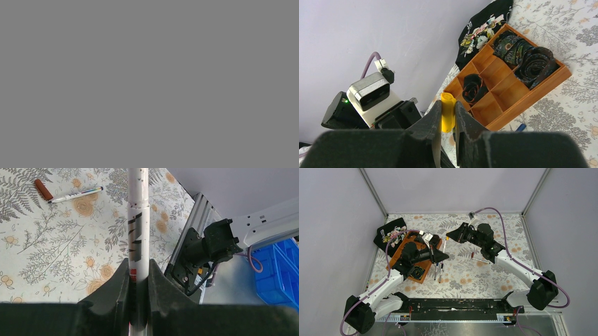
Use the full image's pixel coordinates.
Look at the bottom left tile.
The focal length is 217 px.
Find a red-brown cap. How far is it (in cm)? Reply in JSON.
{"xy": [44, 189], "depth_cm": 38.5}
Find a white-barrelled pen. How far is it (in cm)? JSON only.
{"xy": [138, 202], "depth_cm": 8.9}
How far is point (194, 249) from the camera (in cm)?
54.8
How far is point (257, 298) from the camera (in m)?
0.751
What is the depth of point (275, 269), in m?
0.732
